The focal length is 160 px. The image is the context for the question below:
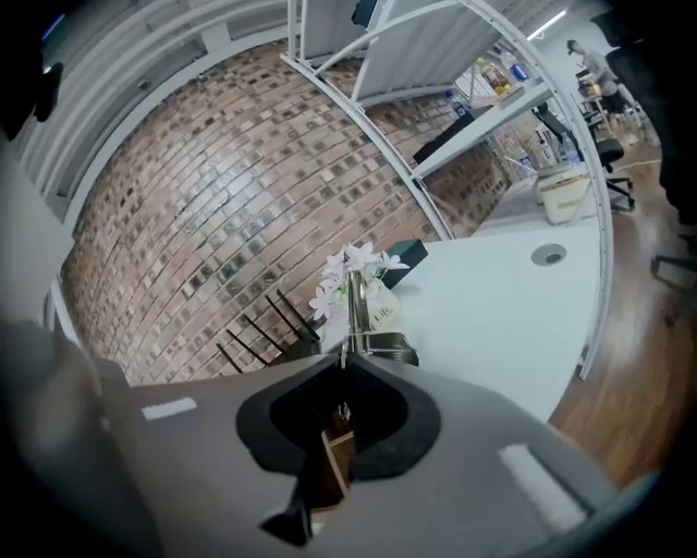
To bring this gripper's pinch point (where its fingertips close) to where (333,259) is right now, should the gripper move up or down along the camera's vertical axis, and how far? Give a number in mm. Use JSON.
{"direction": "up", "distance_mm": 87}

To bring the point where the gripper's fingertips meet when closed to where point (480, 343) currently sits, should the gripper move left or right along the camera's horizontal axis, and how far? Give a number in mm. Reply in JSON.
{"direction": "right", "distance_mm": 189}

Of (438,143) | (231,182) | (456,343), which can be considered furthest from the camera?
(231,182)

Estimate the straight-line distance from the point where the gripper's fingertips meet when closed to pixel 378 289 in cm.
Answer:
20.3

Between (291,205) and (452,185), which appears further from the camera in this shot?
(452,185)

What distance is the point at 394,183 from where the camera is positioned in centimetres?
63.0

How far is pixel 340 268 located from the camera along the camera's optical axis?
1.071 ft

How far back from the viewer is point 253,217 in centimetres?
53.9

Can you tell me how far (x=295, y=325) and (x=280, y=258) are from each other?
25.9 cm

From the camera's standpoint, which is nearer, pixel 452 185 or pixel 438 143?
pixel 438 143

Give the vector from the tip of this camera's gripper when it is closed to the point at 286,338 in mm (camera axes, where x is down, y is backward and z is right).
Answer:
(194, -491, -227)

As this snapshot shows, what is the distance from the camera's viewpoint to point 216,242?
0.52 metres

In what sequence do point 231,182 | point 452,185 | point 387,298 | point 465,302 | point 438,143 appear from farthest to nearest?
point 452,185 > point 231,182 > point 438,143 > point 387,298 > point 465,302

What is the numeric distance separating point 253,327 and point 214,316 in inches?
6.67

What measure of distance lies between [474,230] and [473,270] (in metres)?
0.63

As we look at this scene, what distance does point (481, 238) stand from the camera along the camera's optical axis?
359 mm

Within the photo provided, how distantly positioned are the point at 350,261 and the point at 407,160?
64.1 centimetres

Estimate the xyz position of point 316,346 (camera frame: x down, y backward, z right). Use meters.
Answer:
(0.207, -0.453, -0.089)

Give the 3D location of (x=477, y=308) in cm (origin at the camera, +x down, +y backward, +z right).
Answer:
(5.5, -22.4, 21.4)

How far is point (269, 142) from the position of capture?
20.39 inches

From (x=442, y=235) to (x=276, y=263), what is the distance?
68.4cm

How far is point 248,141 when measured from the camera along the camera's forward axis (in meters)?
0.50

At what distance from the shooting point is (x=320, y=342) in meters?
0.50

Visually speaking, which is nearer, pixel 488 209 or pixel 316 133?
pixel 316 133

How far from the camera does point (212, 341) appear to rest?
1.760 feet

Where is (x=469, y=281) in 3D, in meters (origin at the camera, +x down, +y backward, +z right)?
(0.013, -0.284, 0.247)

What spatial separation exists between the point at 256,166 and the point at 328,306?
614 mm
